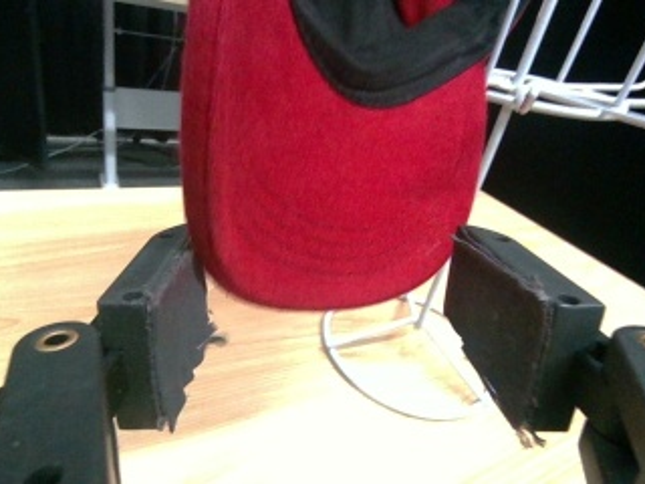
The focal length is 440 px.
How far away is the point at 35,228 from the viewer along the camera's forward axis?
0.364m

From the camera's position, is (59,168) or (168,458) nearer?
(168,458)

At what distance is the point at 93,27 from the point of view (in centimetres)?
166.4

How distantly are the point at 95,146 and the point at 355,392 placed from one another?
77.66 inches

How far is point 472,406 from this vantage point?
313mm

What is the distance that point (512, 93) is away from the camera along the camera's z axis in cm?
22.1

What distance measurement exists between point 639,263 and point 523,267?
4.365ft

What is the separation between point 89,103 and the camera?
5.936ft

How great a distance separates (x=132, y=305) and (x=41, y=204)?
1.348 feet

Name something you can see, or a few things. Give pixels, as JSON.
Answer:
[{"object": "brim", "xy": [335, 200]}]

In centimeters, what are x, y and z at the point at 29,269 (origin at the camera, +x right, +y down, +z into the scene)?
(-22.7, 2.1, 32.0)

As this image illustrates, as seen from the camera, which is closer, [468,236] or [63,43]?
[468,236]

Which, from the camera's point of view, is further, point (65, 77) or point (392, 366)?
point (65, 77)

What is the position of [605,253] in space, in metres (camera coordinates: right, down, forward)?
(0.757, 0.030, 1.230)

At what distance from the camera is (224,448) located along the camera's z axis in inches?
9.47

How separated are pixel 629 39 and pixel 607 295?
0.924 m

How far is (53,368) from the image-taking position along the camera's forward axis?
0.058m

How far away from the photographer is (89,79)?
1.759 metres
